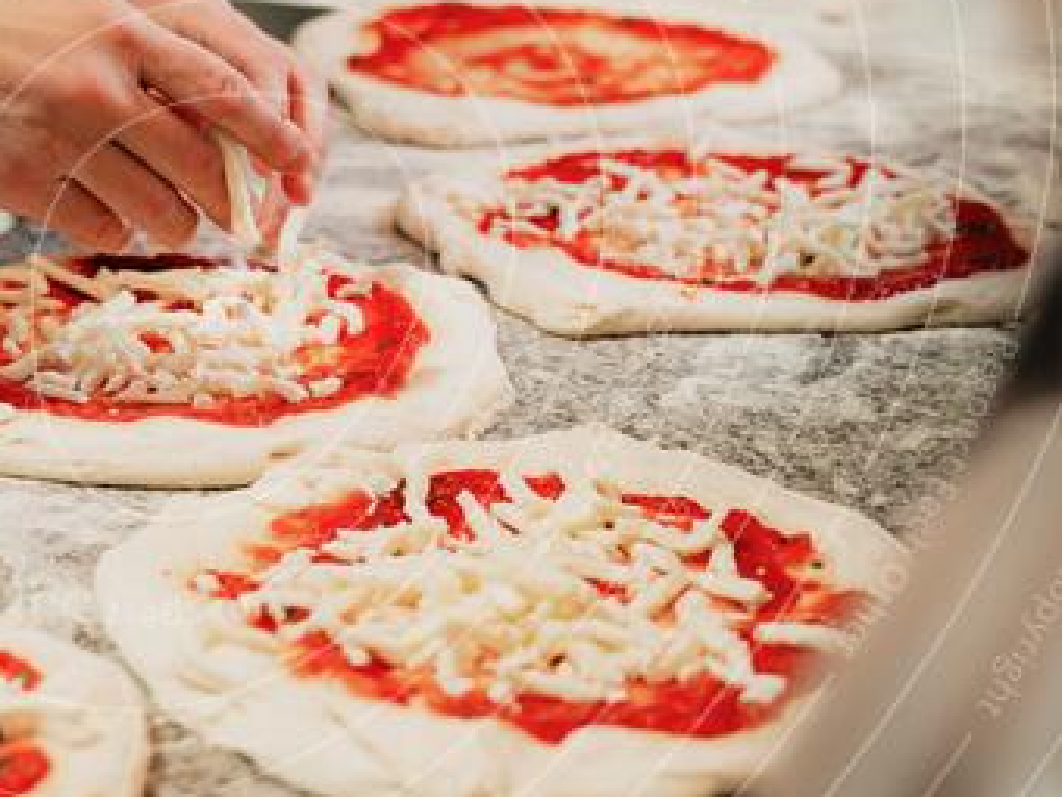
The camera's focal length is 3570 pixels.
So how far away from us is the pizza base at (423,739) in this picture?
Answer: ~1.24 m
